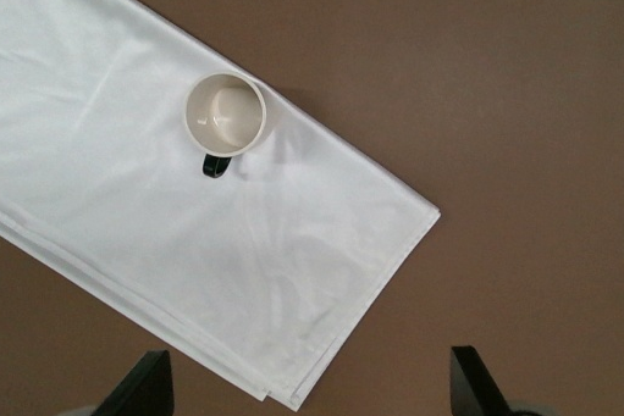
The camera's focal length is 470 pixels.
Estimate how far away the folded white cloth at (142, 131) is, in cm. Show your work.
Real span ≈ 35.3 cm
Opposite edges: (53, 269), (200, 44)
Apparent span = √((200 - 53)² + (269 - 44)²) = 269 px
Distance from the camera = focal length × real span / apparent span = 470 × 35.3 / 269 = 61.7 cm
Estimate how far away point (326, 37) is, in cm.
58.7
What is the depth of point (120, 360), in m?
0.63
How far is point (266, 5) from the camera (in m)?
0.58
